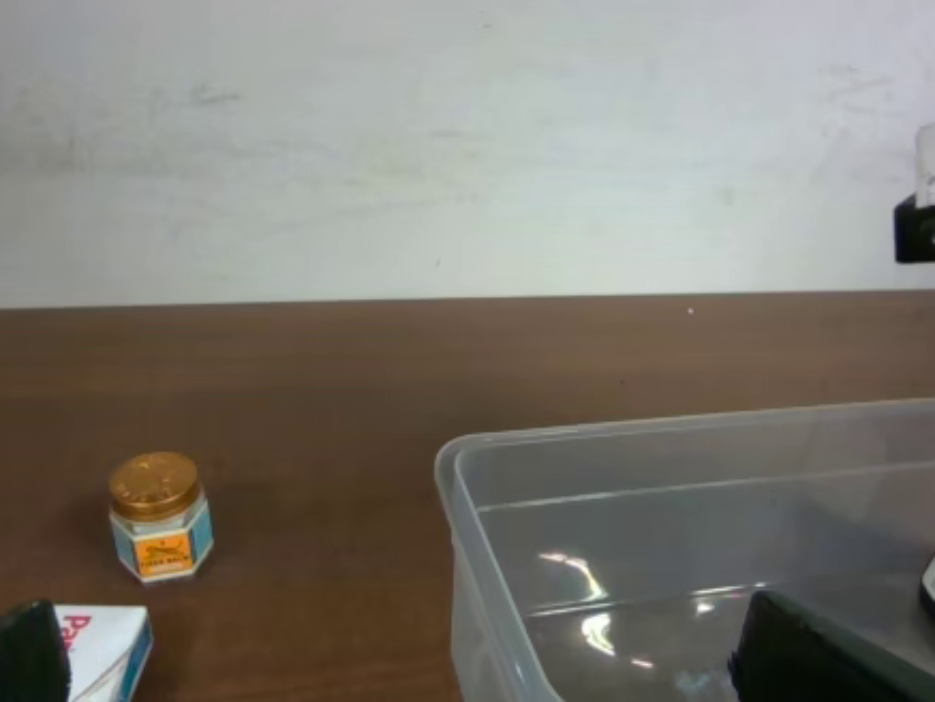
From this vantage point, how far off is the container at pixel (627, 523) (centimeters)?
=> 29.6 cm.
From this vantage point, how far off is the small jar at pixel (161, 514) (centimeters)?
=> 30.5 cm.
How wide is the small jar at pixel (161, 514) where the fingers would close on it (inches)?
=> 1.7 in.
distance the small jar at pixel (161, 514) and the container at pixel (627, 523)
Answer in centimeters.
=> 20.3 cm.
